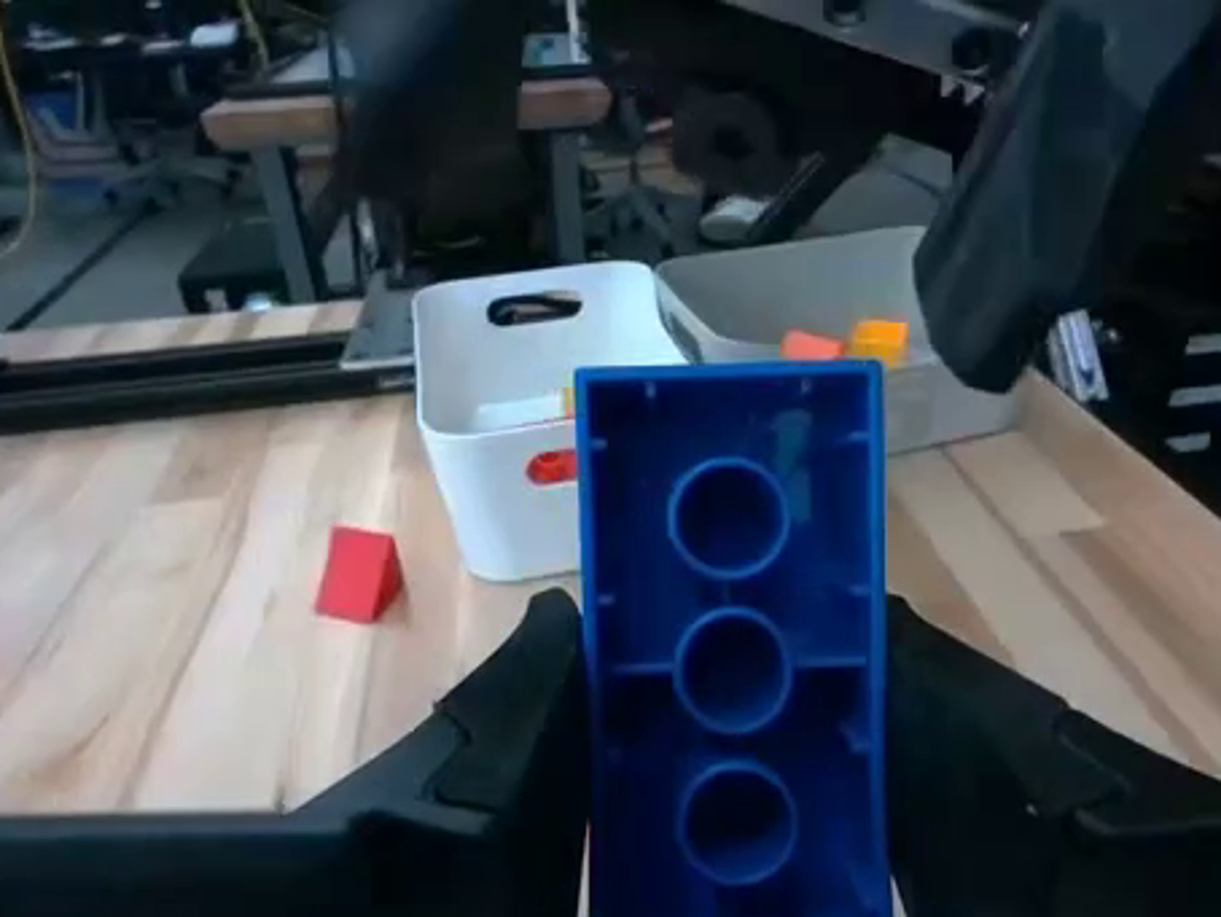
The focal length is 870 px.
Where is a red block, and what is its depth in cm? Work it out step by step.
Position in the image: (364, 574)
Opposite edges: (354, 618), (371, 534)
Apparent size = √((371 - 354)² + (618 - 534)²) = 86 px
True size ≈ 3.8 cm
Distance = focal length × true size / apparent size = 870 × 3.8 / 86 = 38.4 cm
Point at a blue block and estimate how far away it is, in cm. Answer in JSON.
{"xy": [732, 453], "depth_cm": 9.4}
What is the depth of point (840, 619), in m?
0.092
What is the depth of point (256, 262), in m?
2.032
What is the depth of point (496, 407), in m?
0.530
